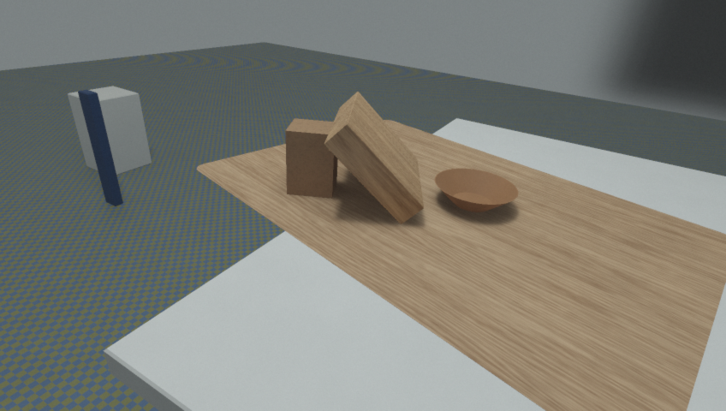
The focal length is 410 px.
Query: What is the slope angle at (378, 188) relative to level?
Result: 90°.
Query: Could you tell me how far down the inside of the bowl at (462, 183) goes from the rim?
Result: 25 millimeters.
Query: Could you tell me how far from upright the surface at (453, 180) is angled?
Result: 47°.
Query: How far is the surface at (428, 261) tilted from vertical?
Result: 90°.
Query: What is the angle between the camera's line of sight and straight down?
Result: 62°.
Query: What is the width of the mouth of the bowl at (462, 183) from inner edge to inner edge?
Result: 110 millimeters.
